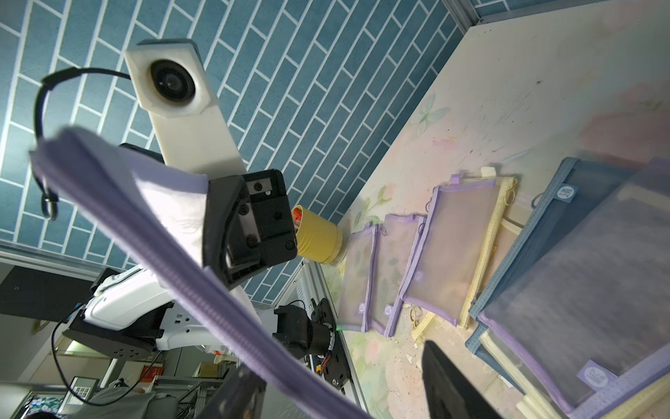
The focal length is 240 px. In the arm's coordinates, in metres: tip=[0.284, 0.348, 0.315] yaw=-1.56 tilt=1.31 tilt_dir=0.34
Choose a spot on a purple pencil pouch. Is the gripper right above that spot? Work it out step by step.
Purple pencil pouch: pixel (401, 229)
Going straight down, the gripper lands at: (553, 397)
Error right in the image: about -0.136 m
Error up in the image: about 0.273 m
Image right, in the arm's axes = (cos(yaw), sin(yaw)) = (cos(-1.56), sin(-1.56)) = (0.011, -1.000)
Image up, in the arm's axes = (-sin(yaw), cos(yaw)) = (1.000, 0.011)
Move = error right * image right + error up * image up = -0.136 * (0.011, -1.000) + 0.273 * (1.000, 0.011) = (0.272, 0.139) m
New position = tip + move = (0.284, 0.348) + (0.272, 0.139) = (0.556, 0.487) m
Distance to move = sqrt(0.272^2 + 0.139^2) = 0.305 m
Lined up (within 0.02 m)? 0.305 >= 0.02, so no
